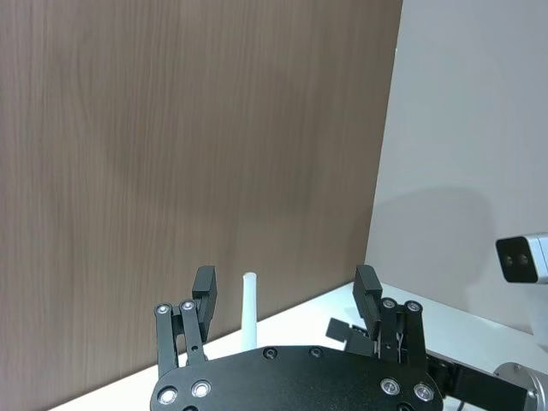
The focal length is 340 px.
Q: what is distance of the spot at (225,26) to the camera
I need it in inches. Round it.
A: Close to 16 inches.
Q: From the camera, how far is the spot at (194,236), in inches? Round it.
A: 17 inches or so.
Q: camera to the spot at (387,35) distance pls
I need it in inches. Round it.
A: It's roughly 27 inches from the lens.
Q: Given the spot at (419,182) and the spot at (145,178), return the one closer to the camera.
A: the spot at (145,178)
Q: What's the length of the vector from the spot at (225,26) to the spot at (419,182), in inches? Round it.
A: Around 20 inches, point to point.
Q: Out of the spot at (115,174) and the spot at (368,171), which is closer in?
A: Pretty sure it's the spot at (115,174).
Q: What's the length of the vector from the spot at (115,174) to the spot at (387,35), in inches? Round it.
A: My estimate is 24 inches.
